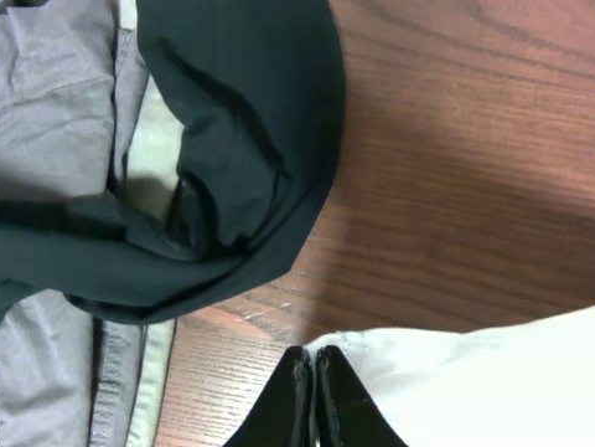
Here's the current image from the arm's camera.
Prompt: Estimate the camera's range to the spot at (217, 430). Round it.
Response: 26 cm

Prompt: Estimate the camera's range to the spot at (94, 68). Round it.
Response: 25 cm

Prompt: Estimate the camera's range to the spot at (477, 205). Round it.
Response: 26 cm

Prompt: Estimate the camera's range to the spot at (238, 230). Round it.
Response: 25 cm

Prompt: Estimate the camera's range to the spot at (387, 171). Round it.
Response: 27 cm

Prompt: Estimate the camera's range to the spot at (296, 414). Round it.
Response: 7 cm

